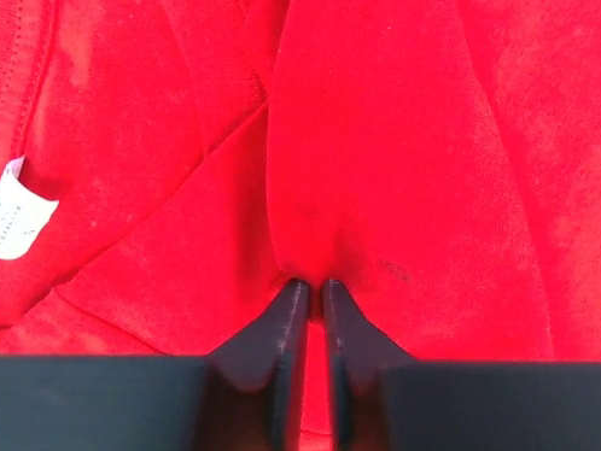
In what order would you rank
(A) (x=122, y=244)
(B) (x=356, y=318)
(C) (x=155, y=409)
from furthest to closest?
(A) (x=122, y=244), (B) (x=356, y=318), (C) (x=155, y=409)

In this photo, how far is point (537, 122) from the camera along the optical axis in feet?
0.440

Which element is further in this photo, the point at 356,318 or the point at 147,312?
the point at 147,312

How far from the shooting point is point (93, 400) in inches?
1.29

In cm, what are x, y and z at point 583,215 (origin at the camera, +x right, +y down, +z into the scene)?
(8.8, -0.3, 14.2)

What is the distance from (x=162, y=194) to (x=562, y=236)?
0.415 ft

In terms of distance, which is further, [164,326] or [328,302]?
[164,326]

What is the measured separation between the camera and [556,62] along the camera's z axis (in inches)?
5.09

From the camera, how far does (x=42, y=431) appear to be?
3.2cm

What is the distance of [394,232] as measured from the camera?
14.1cm

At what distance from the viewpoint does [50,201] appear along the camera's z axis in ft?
0.452

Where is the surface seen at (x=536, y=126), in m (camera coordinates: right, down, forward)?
(0.069, -0.029, 0.134)

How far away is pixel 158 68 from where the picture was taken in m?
0.137

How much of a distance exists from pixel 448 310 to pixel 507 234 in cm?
3.0

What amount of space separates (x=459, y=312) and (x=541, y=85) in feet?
0.236

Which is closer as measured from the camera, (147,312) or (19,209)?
(19,209)

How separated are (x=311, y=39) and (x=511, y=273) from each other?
0.090 m

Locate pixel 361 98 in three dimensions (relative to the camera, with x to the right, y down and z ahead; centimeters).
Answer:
(1.7, -3.5, 13.0)

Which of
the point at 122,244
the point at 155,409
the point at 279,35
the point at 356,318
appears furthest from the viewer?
the point at 122,244

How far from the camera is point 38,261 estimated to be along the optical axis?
0.516 ft

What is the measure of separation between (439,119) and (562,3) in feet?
0.148

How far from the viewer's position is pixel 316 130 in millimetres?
133

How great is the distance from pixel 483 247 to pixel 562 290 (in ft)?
0.119
